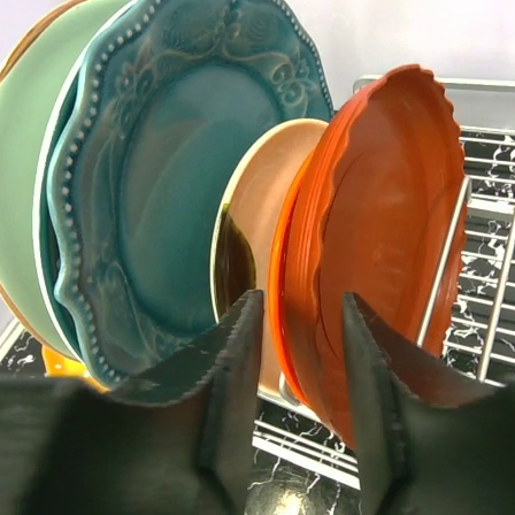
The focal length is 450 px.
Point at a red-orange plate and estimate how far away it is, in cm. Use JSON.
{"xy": [382, 216], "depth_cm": 22.6}
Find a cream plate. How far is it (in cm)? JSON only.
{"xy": [263, 194], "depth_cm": 21.2}
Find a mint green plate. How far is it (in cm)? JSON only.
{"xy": [14, 170], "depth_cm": 16.2}
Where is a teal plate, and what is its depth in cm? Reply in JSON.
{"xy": [177, 170], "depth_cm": 19.5}
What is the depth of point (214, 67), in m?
0.20
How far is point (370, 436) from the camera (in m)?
0.09
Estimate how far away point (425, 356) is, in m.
0.09
